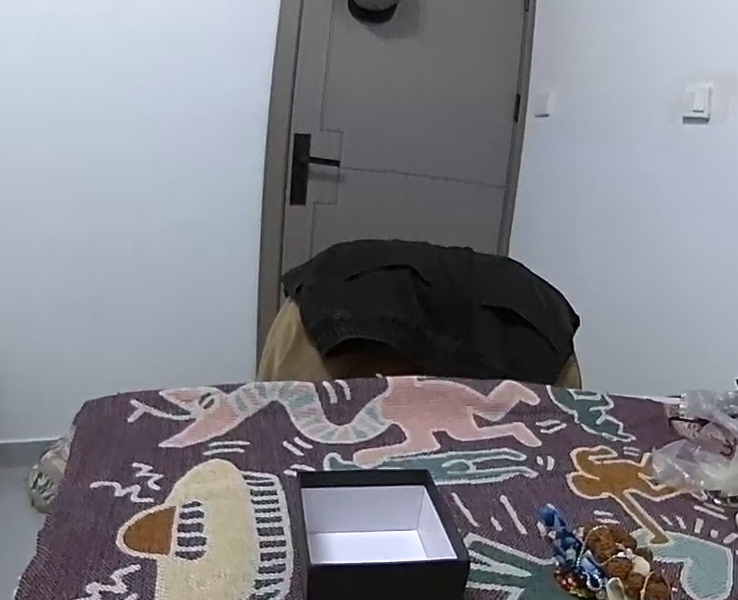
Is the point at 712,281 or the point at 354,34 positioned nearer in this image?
the point at 712,281

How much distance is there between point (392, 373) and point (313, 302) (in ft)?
0.544

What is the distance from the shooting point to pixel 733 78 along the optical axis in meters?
1.062

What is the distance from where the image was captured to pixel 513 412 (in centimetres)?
68.7

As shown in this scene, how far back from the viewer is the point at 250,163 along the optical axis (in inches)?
69.54

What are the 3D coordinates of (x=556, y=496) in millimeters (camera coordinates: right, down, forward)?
(186, 186, 511)

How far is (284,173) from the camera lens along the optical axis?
1799mm

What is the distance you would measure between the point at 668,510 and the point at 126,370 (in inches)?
67.79

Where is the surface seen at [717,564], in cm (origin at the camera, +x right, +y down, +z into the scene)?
(32.3, 22.1, 40.7)

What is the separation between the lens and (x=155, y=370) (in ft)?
5.985

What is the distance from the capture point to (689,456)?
1.864ft

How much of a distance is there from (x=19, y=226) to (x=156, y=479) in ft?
4.921

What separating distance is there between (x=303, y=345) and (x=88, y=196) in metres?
1.189

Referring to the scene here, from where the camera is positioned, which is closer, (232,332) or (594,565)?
(594,565)

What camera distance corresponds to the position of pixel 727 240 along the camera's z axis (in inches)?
43.25

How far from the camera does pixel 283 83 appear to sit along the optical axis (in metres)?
1.726

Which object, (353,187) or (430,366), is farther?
(353,187)

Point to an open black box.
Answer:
(383,550)
